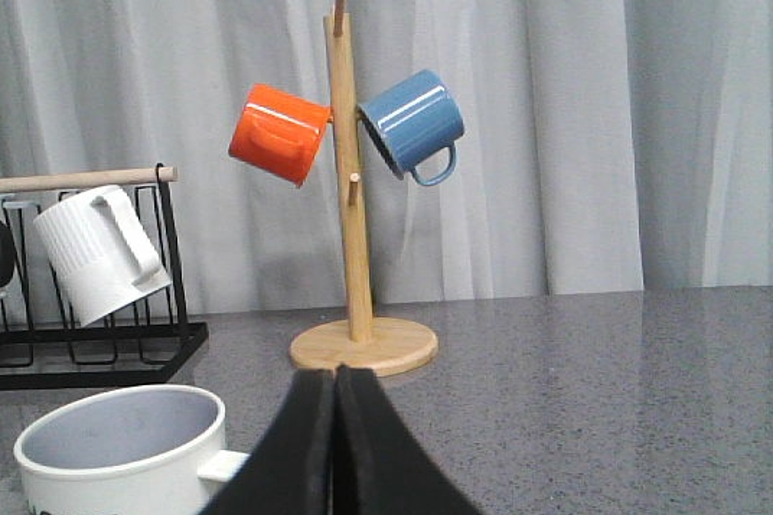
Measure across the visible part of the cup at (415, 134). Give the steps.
True size ≈ 7.2 cm
Edge pixels: (381, 153), (458, 111)
Apparent size = √((458 - 381)² + (153 - 111)²) = 88 px
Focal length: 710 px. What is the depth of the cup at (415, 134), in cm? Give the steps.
Distance = focal length × true size / apparent size = 710 × 7.2 / 88 = 58.1 cm
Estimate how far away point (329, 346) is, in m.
0.634
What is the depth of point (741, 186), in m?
0.717
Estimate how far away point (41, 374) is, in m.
0.628
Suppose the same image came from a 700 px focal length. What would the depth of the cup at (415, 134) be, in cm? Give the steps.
Distance = focal length × true size / apparent size = 700 × 7.2 / 88 = 57.3 cm
